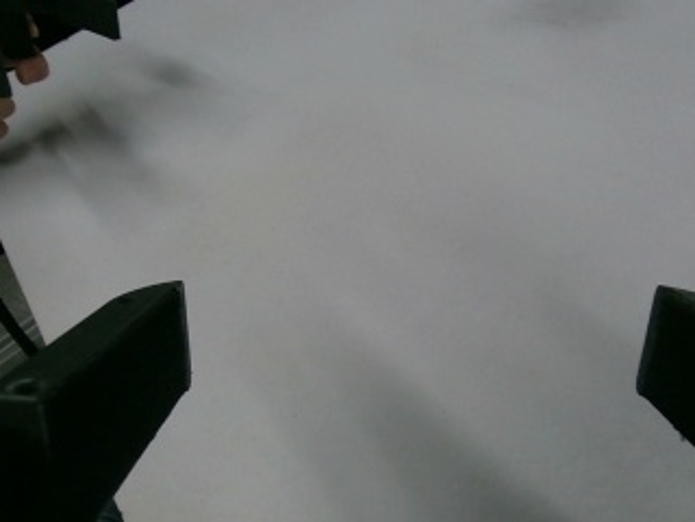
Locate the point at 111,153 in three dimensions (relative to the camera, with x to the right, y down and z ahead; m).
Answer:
(-0.166, -0.076, 0.337)

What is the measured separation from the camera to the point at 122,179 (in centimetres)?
31.2

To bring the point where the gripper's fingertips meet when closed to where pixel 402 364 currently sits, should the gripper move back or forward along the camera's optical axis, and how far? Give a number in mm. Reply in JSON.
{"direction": "forward", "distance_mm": 66}

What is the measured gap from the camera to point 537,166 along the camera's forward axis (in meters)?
0.213

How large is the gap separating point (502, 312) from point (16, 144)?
40.7 cm

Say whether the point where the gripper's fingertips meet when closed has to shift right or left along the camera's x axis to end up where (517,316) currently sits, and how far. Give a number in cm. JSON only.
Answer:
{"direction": "right", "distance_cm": 5.1}

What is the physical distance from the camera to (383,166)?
24.4cm

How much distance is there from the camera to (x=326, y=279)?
0.212 meters

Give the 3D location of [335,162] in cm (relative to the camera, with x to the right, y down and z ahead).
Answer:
(-0.6, -5.4, 25.8)

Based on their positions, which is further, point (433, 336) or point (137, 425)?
point (433, 336)

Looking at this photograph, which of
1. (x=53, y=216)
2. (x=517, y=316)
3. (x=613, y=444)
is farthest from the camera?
(x=53, y=216)

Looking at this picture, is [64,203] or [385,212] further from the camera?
[64,203]

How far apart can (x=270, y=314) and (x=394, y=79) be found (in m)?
0.166

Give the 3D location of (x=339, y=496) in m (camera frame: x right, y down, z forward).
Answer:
(-0.002, 0.078, 0.157)

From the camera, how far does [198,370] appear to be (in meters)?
0.205

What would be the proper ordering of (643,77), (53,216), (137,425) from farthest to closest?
(53,216), (643,77), (137,425)

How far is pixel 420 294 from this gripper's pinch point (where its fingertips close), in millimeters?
83

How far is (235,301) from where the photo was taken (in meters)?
0.221

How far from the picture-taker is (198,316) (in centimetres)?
22.3

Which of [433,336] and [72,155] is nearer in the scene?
[433,336]

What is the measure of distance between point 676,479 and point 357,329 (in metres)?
0.115

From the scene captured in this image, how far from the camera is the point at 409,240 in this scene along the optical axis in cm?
21.1

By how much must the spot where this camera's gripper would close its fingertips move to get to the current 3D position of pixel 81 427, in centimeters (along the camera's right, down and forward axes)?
(-4.7, 1.5, -5.0)

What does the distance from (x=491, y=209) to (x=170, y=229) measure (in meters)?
0.173

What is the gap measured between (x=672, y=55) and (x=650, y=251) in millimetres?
124

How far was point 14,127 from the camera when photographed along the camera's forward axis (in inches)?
16.23

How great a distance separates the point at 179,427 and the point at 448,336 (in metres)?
0.113
